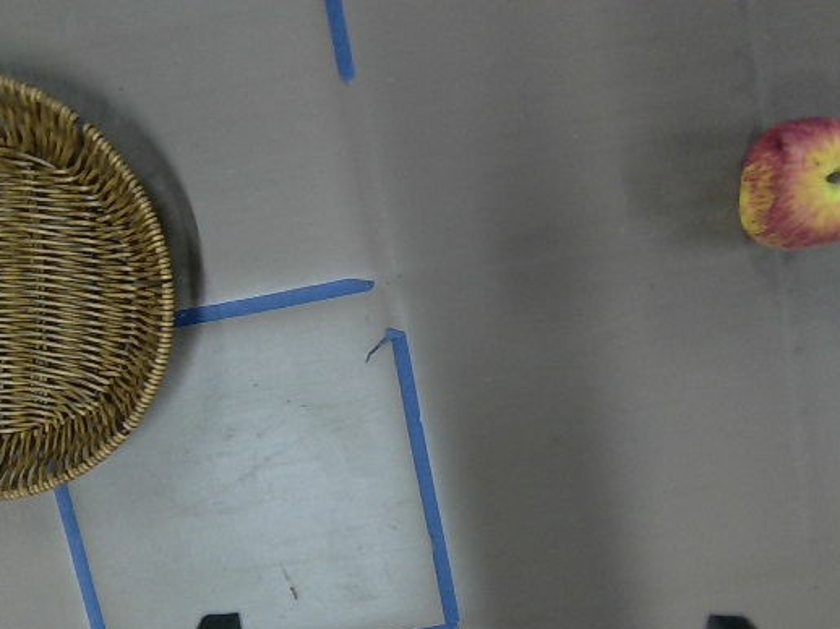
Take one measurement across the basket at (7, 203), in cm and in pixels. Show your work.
Physical span ≈ 23.9 cm
Opposite edges: (22, 85), (22, 496)
Span in pixels = 496 − 85 = 411 px
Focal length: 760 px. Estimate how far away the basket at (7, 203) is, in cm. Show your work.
Distance from the camera = focal length × physical span / span in pixels = 760 × 23.9 / 411 = 44.2 cm
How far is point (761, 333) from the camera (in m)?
0.47
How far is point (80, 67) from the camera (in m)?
0.45
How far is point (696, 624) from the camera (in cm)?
50.1
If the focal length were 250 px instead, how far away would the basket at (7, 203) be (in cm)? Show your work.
Distance from the camera = focal length × physical span / span in pixels = 250 × 23.9 / 411 = 14.5 cm
